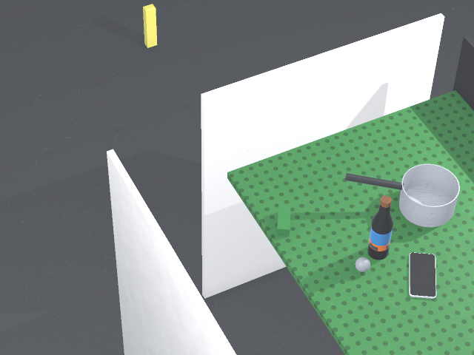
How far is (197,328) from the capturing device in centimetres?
328.8

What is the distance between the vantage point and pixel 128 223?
3606mm

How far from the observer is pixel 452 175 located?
374.1 centimetres

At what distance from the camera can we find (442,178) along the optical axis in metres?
3.786

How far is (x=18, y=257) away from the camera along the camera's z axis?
4.657m

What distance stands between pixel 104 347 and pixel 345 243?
1131 millimetres

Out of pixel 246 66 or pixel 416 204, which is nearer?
pixel 416 204

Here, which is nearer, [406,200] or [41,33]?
[406,200]

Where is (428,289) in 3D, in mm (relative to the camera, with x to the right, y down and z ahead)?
(539, 316, 3561)

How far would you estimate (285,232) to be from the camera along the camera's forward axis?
368.1 cm

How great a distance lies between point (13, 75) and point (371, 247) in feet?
7.346

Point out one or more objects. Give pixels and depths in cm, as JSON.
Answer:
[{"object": "bottle", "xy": [381, 231], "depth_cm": 354.4}, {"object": "ball", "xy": [362, 264], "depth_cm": 357.9}]

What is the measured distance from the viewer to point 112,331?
4.443 metres

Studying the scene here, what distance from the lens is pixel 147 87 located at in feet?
17.296

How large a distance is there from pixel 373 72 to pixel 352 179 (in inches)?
21.32

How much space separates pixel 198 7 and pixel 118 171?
2.243 metres

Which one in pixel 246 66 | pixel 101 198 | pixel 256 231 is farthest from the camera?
pixel 246 66

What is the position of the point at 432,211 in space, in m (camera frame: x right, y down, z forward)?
(0.568, 0.098, 3.667)
